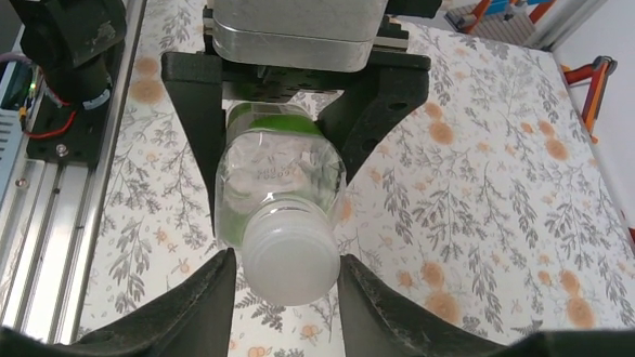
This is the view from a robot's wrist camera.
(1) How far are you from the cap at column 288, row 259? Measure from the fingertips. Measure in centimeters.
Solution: 1.0
